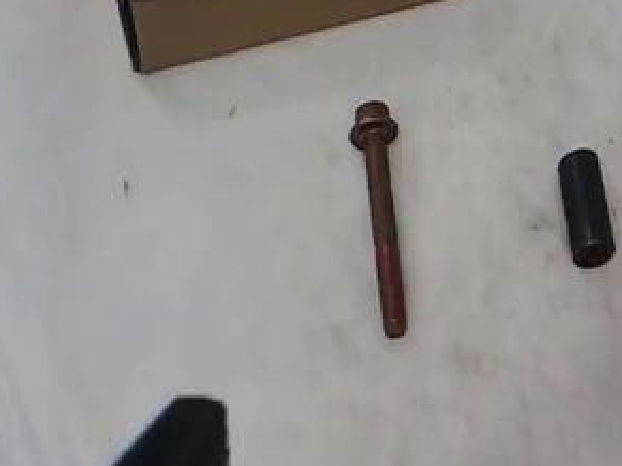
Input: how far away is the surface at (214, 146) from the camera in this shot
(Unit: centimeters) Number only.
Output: 37.3
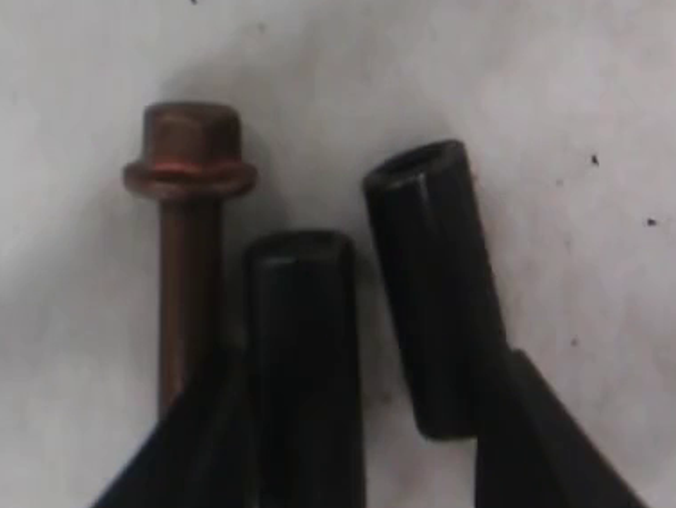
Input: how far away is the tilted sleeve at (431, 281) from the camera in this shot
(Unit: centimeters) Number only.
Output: 11.8
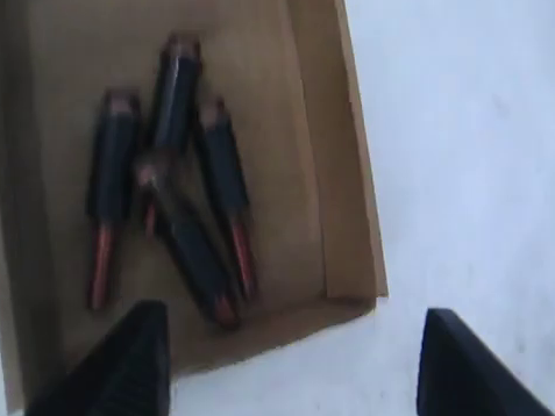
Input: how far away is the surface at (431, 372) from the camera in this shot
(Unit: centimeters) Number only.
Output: 11.1
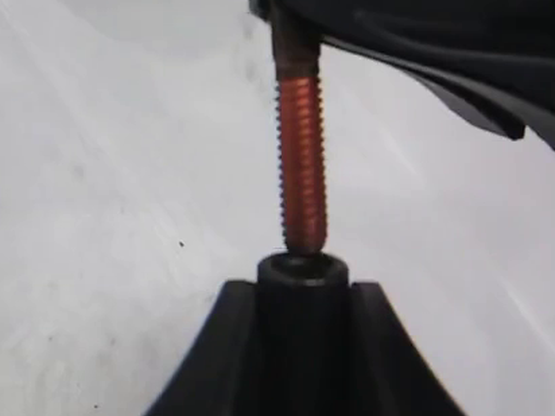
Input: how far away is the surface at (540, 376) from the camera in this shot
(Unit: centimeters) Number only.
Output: 47.9
